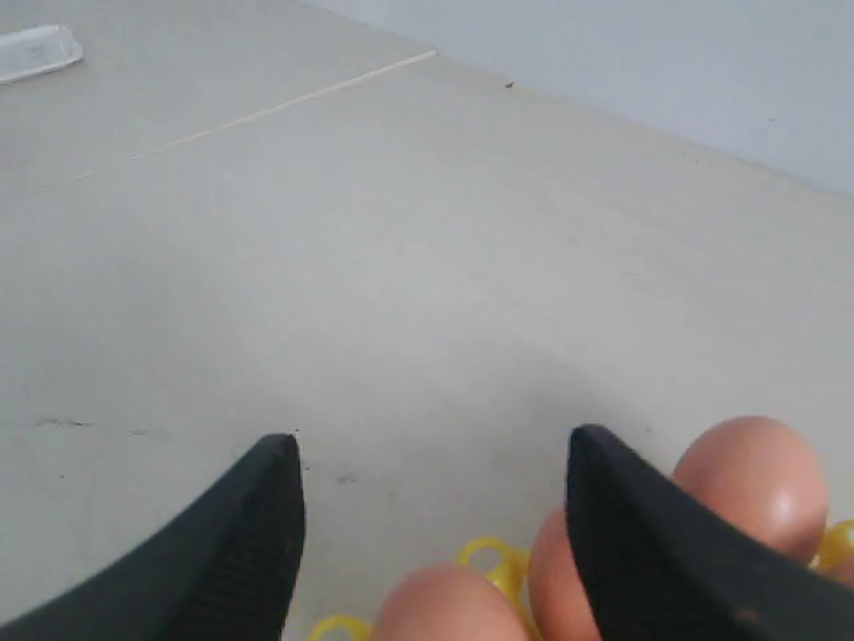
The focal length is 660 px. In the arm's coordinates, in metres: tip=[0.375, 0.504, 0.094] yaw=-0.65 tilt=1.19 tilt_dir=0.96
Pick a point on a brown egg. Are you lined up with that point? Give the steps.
Brown egg: pixel (751, 468)
Spot straight below the gripper: (451, 613)
Gap right in the picture ≈ 0.087 m
Gap up in the picture ≈ 0.040 m
Picture right, in the arm's axes = (cos(yaw), sin(yaw)) = (cos(-0.65), sin(-0.65)) = (0.796, -0.605)
Picture up, in the arm's axes = (-sin(yaw), cos(yaw)) = (0.605, 0.796)
Move = gap right × picture right + gap up × picture up = 0.087 × (0.796, -0.605) + 0.040 × (0.605, 0.796) = (0.093, -0.021) m
Goal = tip + move = (0.375, 0.504) + (0.093, -0.021) = (0.468, 0.483) m
Length of the move = √(0.093² + (-0.021)²) = 0.095 m
Lined up (within 0.02 m)? 0.095 ≥ 0.02, so no
